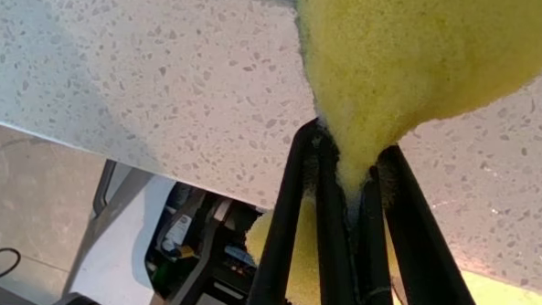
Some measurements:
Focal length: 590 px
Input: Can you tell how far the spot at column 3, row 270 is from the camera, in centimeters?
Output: about 145.5 cm
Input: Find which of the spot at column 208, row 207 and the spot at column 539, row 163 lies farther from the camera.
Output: the spot at column 208, row 207
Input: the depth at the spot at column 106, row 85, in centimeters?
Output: about 30.5 cm
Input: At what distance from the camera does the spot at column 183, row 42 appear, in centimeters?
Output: about 28.6 cm
